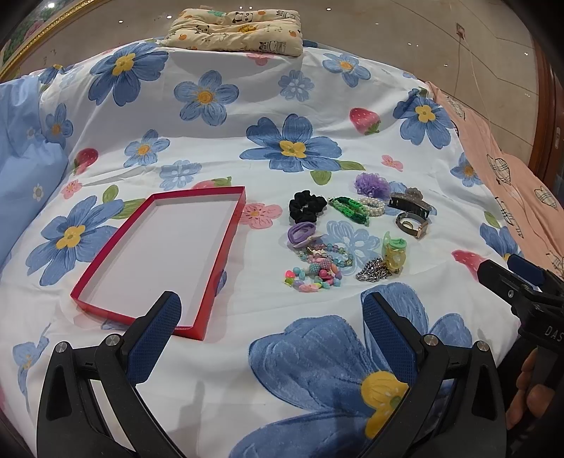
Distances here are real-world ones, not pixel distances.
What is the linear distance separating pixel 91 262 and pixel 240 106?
21.08 inches

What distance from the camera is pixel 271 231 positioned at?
1.094 feet

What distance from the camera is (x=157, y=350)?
76 millimetres

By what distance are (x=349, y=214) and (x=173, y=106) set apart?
533 millimetres

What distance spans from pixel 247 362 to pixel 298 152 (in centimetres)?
53.9

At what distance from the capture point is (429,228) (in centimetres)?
33.1

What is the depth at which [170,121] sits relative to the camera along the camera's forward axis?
20.04 inches

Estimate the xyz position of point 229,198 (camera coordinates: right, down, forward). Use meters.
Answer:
(-0.081, -0.064, 0.407)

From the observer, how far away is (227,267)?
10.85 inches

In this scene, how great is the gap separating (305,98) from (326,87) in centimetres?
8.5

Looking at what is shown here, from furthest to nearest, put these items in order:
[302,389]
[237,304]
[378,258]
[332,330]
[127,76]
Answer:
1. [127,76]
2. [378,258]
3. [237,304]
4. [332,330]
5. [302,389]

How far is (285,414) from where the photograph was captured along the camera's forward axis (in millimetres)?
127

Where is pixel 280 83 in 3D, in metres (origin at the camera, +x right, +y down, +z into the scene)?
(0.025, -0.445, 0.542)

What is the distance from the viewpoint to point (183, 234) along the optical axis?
0.335m

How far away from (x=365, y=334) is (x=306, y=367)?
64 millimetres

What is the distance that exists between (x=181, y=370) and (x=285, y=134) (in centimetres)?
61.9

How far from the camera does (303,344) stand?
0.164 metres

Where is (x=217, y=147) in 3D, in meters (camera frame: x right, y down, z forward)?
(-0.150, -0.231, 0.553)

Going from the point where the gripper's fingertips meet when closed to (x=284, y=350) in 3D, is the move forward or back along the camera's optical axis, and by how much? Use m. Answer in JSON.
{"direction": "forward", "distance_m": 0.029}

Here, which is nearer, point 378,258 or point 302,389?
point 302,389

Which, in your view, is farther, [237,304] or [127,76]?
[127,76]

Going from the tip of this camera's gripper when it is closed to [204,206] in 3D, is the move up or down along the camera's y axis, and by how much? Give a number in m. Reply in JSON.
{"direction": "up", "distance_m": 0.083}

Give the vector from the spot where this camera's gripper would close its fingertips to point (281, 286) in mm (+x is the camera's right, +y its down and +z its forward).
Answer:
(11, 29, 118)

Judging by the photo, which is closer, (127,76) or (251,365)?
(251,365)

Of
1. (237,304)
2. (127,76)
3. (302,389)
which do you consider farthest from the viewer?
(127,76)

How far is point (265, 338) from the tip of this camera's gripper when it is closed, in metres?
0.070

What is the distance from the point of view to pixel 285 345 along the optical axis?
163 millimetres
